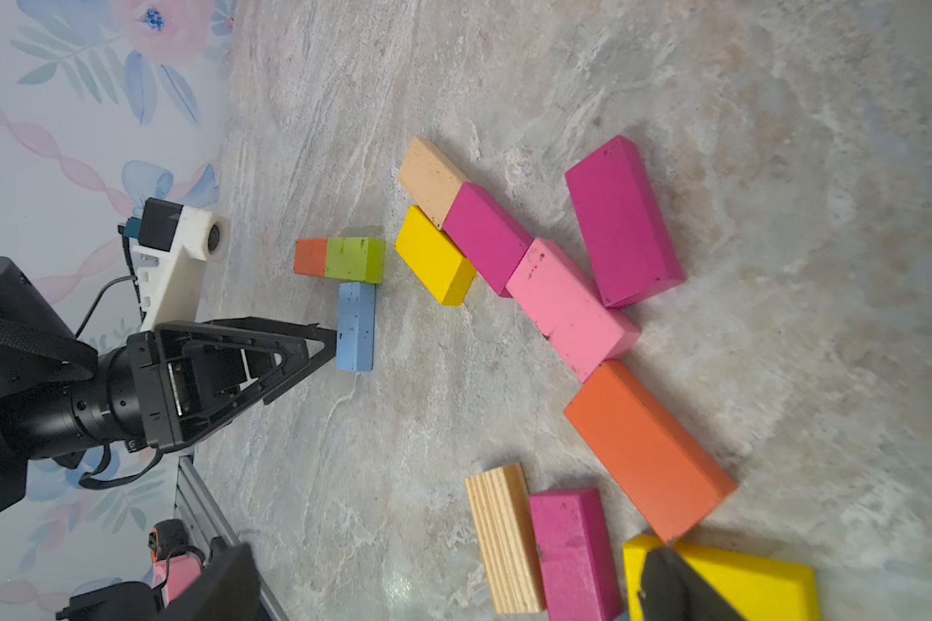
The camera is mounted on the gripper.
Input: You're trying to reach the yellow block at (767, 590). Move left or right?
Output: right
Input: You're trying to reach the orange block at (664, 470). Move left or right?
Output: right
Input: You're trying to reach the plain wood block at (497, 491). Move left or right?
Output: right
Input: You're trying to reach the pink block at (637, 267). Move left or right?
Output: right
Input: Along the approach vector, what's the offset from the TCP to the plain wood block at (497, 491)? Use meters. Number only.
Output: 0.106
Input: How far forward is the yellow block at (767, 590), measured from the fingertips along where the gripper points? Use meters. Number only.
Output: 0.032
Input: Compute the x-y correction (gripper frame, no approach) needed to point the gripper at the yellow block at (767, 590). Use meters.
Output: right: 0.096 and down: 0.051
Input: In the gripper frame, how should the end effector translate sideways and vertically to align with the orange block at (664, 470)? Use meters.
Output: right: 0.075 and down: 0.038
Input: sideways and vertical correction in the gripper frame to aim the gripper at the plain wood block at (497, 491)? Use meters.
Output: right: 0.018 and down: 0.091
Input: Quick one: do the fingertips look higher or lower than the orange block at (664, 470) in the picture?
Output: lower
